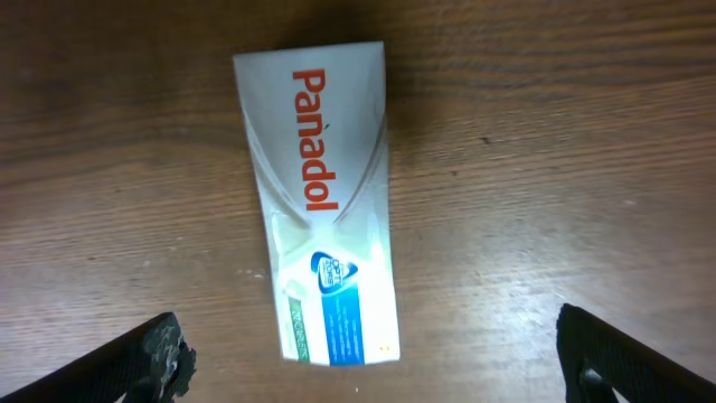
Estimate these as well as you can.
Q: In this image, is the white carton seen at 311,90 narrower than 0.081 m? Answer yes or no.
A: yes
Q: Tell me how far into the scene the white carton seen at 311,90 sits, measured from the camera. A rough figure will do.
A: approximately 0.12 m
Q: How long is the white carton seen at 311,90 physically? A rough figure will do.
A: approximately 0.12 m
